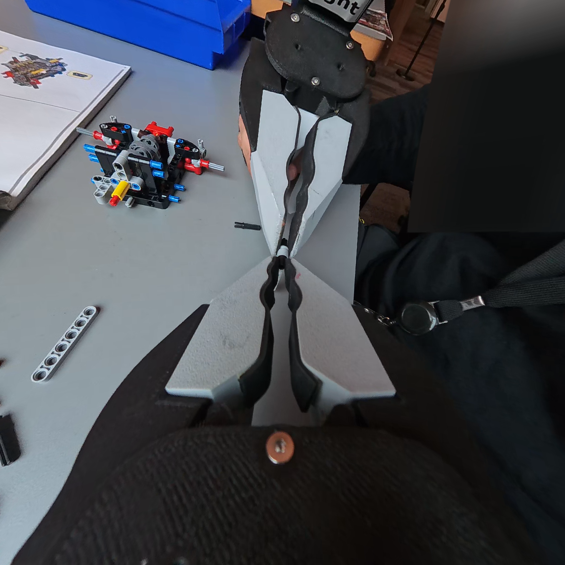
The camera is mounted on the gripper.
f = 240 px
how far apart pixel (419,31) and pixel (23,23)
Report lengths in cm. A rough figure will do. Return JSON.
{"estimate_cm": 540}

Next, the distance between pixel (78,69) and pixel (402,263). Report lengths in cm. A rough figure will do. Return JSON.
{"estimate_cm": 45}

Need the closer of pixel (78,69) and pixel (419,31) to the camera. Return JSON.
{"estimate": "pixel (78,69)"}

Give me the depth of pixel (20,343). Report lengths in cm. A rough figure will do. Return JSON.
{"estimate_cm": 14}

Length of the straight line joining pixel (20,343) and pixel (207,100) in cm? A rough figure will do. Return JSON.
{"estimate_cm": 35}

the depth at pixel (207,100) in cm? A rough figure will do. Return JSON.
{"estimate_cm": 33}

So how far away from us is pixel (24,61) in this picture in cm? A rough figure will do. Return JSON.
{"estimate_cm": 27}

Say which is nearer to the lens: pixel (402,263) or pixel (23,23). Return JSON.
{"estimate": "pixel (402,263)"}

